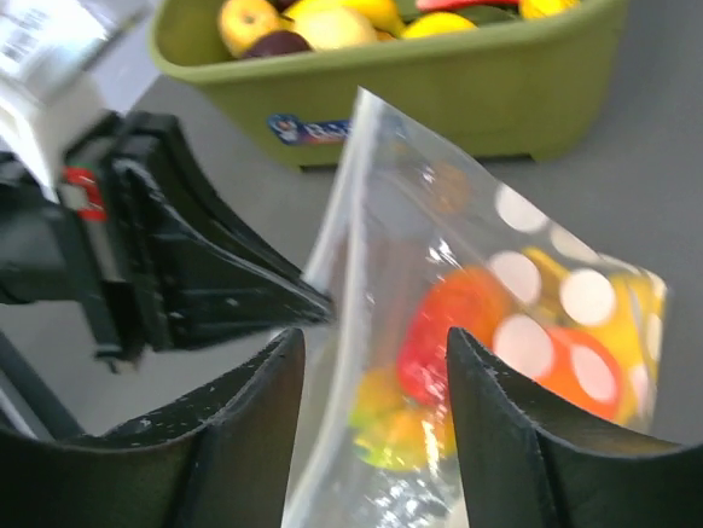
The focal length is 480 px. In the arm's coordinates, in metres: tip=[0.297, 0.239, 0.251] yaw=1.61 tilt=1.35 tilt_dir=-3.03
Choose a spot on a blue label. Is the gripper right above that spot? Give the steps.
Blue label: at (288, 127)
Where the gripper would land: (469, 436)
Offset right in the image ≈ -0.125 m
Offset up in the image ≈ 0.248 m
Image right, in the arm's axes = (cos(yaw), sin(yaw)) = (cos(1.61), sin(1.61)) = (-0.039, 0.999)
Image up, in the arm's axes = (-sin(yaw), cos(yaw)) = (-0.999, -0.039)
Move = offset right * image right + offset up * image up = -0.125 * (-0.039, 0.999) + 0.248 * (-0.999, -0.039) = (-0.243, -0.135) m
New position = tip + move = (0.297, 0.239) + (-0.243, -0.135) = (0.054, 0.104) m
Distance to move = sqrt((-0.243)^2 + (-0.135)^2) = 0.278 m
Lined up (within 0.02 m)? 0.278 >= 0.02, so no
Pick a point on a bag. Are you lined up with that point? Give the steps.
Bag: at (538, 292)
Where the gripper would land: (469, 436)
Offset right in the image ≈ 0.057 m
Offset up in the image ≈ 0.052 m
Image right, in the arm's axes = (cos(yaw), sin(yaw)) = (cos(1.61), sin(1.61)) = (-0.039, 0.999)
Image up, in the arm's axes = (-sin(yaw), cos(yaw)) = (-0.999, -0.039)
Move = offset right * image right + offset up * image up = 0.057 * (-0.039, 0.999) + 0.052 * (-0.999, -0.039) = (-0.054, 0.055) m
New position = tip + move = (0.297, 0.239) + (-0.054, 0.055) = (0.243, 0.294) m
Distance to move = sqrt((-0.054)^2 + 0.055^2) = 0.077 m
Lined up (within 0.02 m)? 0.077 >= 0.02, so no
